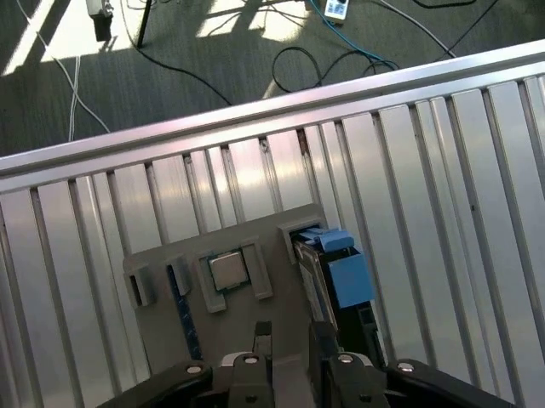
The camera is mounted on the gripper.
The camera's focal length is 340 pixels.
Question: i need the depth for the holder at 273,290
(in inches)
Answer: 13.1 in

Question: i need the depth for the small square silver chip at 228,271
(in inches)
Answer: 12.8 in

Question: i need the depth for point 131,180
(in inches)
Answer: 13.6 in

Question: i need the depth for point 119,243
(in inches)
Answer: 13.5 in

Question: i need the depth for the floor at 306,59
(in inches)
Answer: 47.4 in

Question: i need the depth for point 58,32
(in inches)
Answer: 46.8 in

